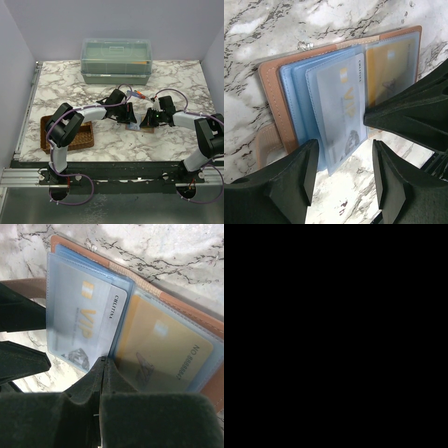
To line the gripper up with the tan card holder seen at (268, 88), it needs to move 5 cm to the left.
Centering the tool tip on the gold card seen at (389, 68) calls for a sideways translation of 4 cm to the right.
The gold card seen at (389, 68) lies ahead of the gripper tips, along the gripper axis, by 7 cm.
